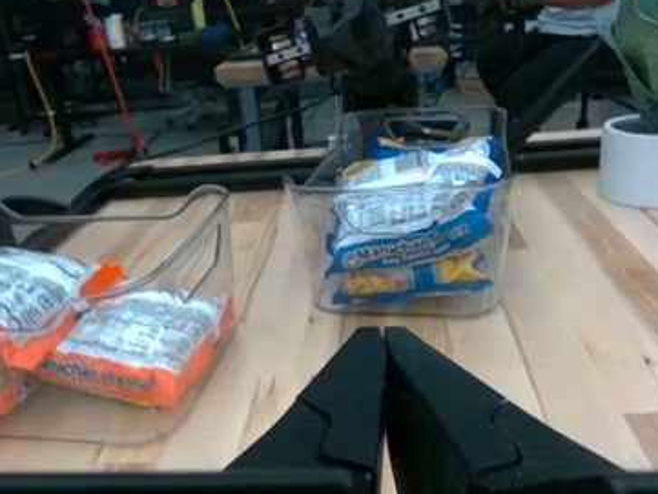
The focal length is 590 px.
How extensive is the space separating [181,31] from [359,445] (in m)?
3.873

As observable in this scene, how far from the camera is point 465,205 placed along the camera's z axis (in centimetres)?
42.2

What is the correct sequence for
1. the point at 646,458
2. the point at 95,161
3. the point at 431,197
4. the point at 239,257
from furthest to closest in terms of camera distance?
the point at 95,161 → the point at 239,257 → the point at 431,197 → the point at 646,458

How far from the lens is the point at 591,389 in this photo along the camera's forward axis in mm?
359

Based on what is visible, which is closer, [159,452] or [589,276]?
[159,452]

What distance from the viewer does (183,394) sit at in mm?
385

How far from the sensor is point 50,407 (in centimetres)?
38.9

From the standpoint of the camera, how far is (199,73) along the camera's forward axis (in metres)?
3.651

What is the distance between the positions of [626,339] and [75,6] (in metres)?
3.953

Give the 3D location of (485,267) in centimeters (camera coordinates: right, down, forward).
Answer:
(11.6, 1.5, 43.8)

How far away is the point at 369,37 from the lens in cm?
52.3

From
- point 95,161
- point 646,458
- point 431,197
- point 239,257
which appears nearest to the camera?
point 646,458

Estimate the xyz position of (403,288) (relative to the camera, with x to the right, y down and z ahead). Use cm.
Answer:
(5.6, 3.2, 44.4)

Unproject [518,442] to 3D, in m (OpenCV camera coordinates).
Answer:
(0.021, 0.021, 0.064)

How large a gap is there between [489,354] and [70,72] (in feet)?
13.208

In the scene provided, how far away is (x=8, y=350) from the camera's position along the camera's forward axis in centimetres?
35.5

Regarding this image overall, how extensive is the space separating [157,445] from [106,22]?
3.755 m

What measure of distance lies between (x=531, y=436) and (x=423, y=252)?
370mm

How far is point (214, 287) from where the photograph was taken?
1.409ft

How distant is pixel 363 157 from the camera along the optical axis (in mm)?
557

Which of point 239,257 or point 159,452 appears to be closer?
point 159,452

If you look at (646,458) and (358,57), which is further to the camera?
(358,57)

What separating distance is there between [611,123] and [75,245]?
0.594m
